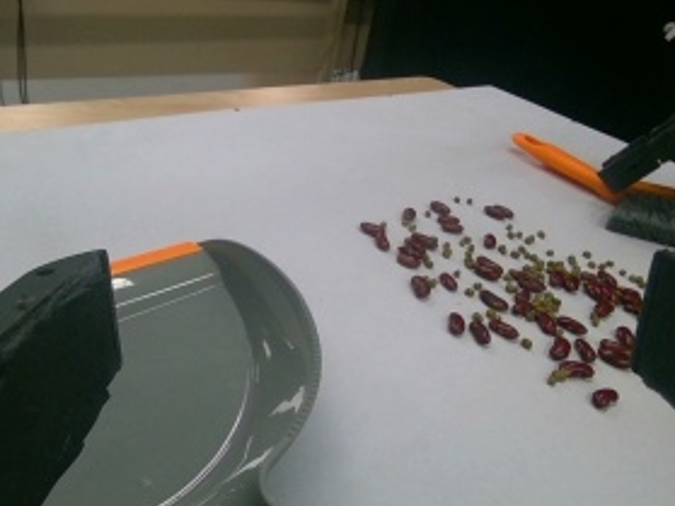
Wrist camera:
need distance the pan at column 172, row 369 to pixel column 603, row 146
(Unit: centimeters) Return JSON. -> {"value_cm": 53.7}
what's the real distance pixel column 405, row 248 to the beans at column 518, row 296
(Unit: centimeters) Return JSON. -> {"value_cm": 6.9}
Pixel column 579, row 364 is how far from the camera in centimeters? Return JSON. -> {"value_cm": 25.0}
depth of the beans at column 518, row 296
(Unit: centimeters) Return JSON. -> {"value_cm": 29.2}
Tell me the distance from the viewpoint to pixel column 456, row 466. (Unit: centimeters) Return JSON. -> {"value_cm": 19.3}
